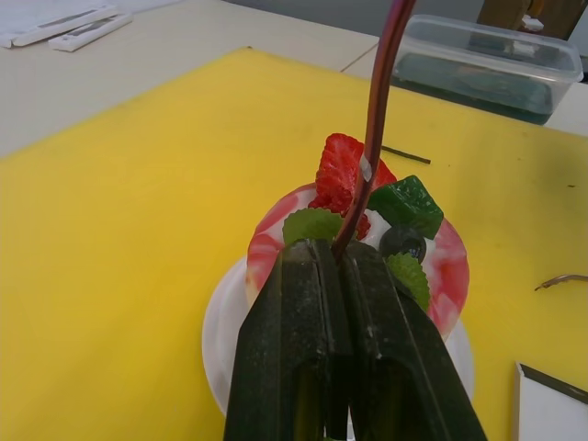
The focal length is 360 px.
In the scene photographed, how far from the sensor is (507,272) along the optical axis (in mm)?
210

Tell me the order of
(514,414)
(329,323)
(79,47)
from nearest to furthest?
(329,323)
(514,414)
(79,47)

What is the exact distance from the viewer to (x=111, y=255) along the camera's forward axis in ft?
0.64

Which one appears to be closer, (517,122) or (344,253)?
(344,253)

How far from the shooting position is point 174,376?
0.495ft

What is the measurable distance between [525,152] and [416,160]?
10.9 cm

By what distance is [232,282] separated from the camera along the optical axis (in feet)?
0.56

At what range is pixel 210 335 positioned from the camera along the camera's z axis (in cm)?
15.3

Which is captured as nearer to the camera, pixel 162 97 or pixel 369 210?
pixel 369 210

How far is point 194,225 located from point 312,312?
0.17 metres

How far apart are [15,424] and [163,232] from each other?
0.11 metres

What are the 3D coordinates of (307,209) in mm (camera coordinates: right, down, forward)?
(5, -3, 113)

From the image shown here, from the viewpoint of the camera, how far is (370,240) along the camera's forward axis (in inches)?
4.23

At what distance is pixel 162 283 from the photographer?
0.604 feet

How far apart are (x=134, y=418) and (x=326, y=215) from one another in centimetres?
10.8

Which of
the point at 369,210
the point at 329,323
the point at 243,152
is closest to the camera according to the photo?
the point at 329,323

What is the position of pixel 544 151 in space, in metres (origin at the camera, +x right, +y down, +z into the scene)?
(0.225, -0.060, 0.321)

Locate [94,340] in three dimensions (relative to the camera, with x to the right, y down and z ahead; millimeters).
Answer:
(-87, 54, 160)

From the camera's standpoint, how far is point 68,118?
1.057 ft

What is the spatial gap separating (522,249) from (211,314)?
191 millimetres

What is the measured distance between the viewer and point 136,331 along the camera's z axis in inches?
6.48

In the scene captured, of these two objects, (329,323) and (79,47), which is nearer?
(329,323)

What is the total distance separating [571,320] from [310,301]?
193 mm
